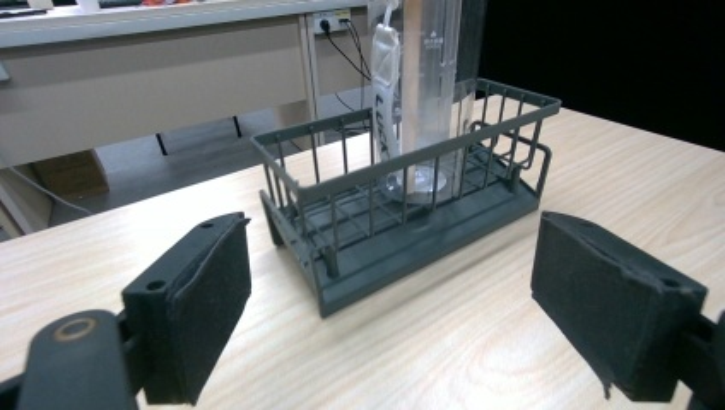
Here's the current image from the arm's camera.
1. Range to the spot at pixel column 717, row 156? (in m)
0.416 meters
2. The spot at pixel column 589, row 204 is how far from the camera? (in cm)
35.4 centimeters
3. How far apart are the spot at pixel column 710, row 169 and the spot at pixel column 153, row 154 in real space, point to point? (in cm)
227.2 centimeters
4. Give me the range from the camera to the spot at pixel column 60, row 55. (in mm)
1215 millimeters
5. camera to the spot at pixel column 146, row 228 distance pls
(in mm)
362 millimeters
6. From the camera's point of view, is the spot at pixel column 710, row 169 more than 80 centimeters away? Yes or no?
No
